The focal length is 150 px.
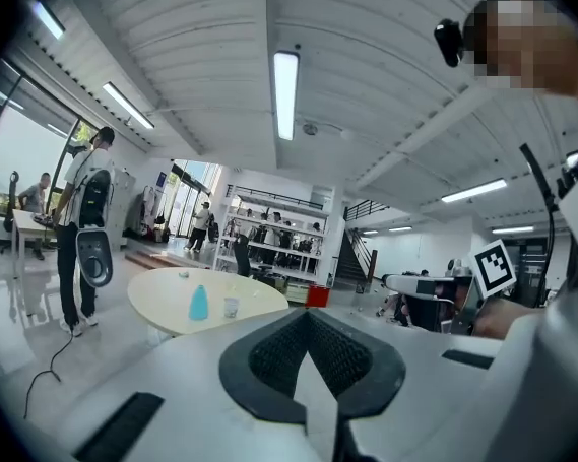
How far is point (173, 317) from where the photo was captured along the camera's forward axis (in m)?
0.514

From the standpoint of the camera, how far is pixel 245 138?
267.7 cm

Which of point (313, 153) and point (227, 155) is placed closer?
point (313, 153)

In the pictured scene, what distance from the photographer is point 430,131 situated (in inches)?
46.35

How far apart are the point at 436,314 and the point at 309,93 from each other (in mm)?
2192

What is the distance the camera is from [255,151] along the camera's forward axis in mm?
3101

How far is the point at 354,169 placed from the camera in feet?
9.343

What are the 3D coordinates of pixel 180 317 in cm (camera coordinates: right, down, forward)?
(-46.9, 36.0, 53.4)

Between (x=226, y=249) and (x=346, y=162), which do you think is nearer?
(x=346, y=162)

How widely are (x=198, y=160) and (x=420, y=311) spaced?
14.844 ft

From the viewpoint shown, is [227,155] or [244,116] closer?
[244,116]

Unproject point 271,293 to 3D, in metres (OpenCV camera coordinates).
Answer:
(-0.137, 0.481, 1.123)

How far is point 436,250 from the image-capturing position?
3.534 m

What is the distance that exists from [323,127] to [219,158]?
2.515 meters

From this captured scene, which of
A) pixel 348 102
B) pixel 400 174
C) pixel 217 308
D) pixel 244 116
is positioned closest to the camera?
pixel 217 308

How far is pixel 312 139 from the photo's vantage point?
7.613 ft

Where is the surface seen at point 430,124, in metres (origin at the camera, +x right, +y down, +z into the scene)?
(1.608, -1.279, 1.142)

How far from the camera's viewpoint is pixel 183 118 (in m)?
2.179

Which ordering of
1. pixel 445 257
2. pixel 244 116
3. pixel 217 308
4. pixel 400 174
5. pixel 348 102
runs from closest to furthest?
1. pixel 217 308
2. pixel 348 102
3. pixel 244 116
4. pixel 400 174
5. pixel 445 257

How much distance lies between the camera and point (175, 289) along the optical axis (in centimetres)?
76.3

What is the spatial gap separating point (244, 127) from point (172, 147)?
8.135 feet

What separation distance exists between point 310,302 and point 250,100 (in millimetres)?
3191

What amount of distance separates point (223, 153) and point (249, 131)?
3.920 ft
